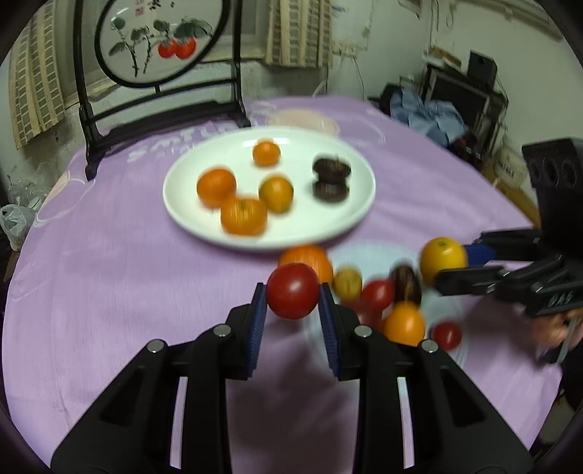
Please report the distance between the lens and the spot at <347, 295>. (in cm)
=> 16.4 cm
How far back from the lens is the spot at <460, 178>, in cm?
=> 34.6 cm
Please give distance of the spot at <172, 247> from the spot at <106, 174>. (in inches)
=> 10.5 in
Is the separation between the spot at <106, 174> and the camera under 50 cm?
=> yes
